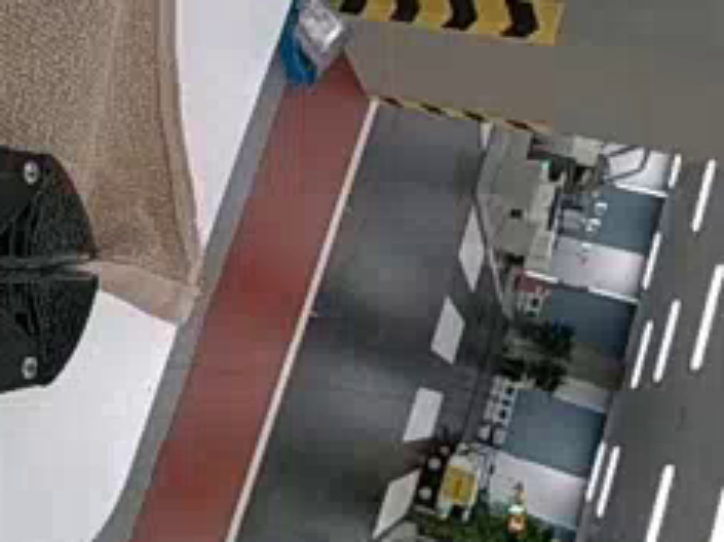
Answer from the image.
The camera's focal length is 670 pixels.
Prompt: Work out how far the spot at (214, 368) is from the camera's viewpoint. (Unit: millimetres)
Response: 2274 mm

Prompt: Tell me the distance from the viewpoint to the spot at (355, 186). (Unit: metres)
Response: 3.213 m

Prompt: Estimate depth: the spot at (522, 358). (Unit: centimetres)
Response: 1446.4 cm

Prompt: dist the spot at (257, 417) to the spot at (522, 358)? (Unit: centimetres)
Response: 1233.0 cm

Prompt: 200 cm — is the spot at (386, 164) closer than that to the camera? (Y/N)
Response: N

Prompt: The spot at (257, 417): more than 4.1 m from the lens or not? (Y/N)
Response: N

